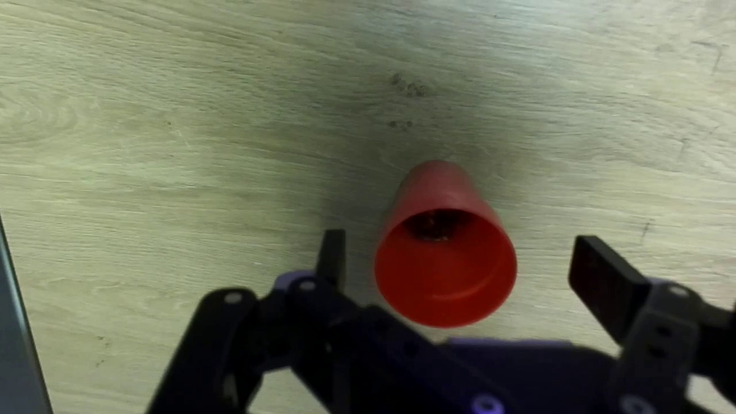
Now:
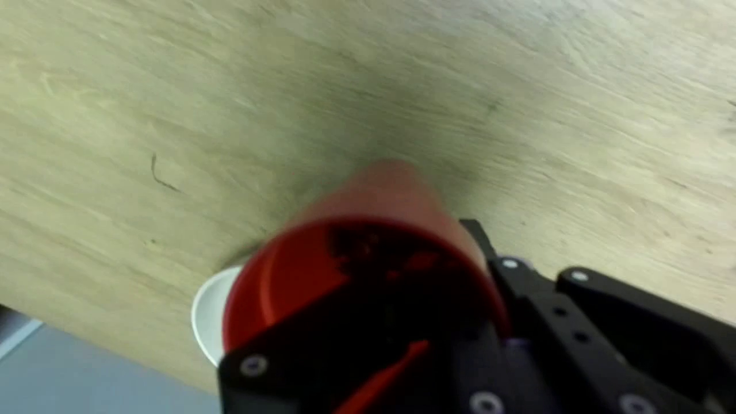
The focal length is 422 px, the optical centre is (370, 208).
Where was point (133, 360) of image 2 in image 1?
out of view
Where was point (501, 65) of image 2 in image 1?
[647, 193]
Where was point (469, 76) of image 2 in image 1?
[616, 209]
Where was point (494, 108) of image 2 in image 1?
[649, 229]
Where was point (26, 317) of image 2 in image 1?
out of view
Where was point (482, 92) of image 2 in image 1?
[632, 219]
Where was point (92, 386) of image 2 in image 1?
out of view
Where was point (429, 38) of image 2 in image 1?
[569, 189]
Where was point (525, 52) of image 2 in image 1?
[668, 176]
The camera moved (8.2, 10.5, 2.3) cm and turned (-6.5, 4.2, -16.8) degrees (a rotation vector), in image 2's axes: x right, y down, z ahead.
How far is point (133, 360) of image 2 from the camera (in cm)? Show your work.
Same point in image 1: out of view, so can't triangulate
Estimated depth ≈ 49.7 cm
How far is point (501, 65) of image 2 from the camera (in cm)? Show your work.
Same point in image 1: (647, 193)
Lens distortion: small
With the camera's turn undone = (647, 193) rotated by (6.5, -4.2, 16.8) degrees = (605, 220)
Shift in y = 220 − 65 = 155 px
Pixels from centre = 220 − 208 = 12 px
Depth = (focal length × move down − pixels from centre × move ahead) / shift = (422 × 10.5 − 12 × 2.3) / 155 = (4431 − 27.6) / 155 = 4403.4 / 155 = 28.4 cm
